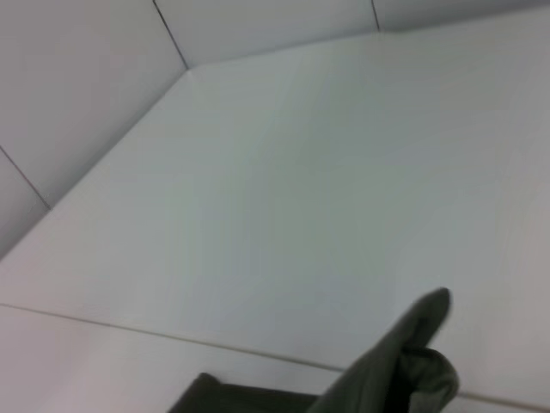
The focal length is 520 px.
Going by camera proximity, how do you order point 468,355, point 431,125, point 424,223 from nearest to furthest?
point 468,355
point 424,223
point 431,125

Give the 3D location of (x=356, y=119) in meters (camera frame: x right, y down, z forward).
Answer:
(0.095, -0.112, 0.652)

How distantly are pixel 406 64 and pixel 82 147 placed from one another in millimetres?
518

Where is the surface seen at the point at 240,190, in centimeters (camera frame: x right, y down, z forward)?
(-4.8, -2.1, 62.7)

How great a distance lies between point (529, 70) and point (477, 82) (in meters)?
0.056

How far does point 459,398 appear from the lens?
34.3cm

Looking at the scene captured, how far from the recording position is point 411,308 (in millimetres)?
401

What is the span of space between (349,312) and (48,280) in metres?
0.395

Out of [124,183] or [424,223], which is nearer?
[424,223]

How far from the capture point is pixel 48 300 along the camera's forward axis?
0.600 meters

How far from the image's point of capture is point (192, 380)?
0.434 m

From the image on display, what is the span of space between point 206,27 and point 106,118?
23.9 cm

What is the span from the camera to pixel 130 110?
2.991ft

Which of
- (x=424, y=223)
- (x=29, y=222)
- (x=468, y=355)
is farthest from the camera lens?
(x=29, y=222)

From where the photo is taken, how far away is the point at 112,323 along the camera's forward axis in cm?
52.7

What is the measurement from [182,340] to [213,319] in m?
0.033

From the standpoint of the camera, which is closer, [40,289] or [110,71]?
[40,289]

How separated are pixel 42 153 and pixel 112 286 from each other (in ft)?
1.067

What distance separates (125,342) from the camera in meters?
0.500

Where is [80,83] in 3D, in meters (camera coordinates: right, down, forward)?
(-0.316, -0.197, 0.832)

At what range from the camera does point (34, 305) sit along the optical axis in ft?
1.976

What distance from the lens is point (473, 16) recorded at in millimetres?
749
